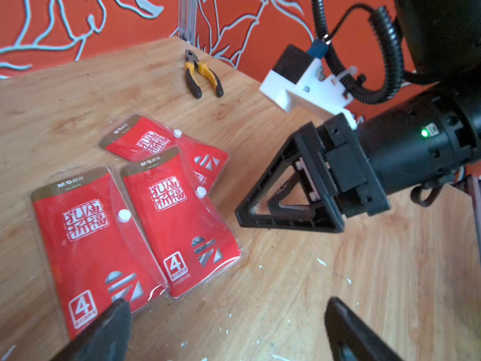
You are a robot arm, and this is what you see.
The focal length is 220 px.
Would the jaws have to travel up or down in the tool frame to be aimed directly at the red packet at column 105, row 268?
down
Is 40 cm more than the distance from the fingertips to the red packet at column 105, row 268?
yep
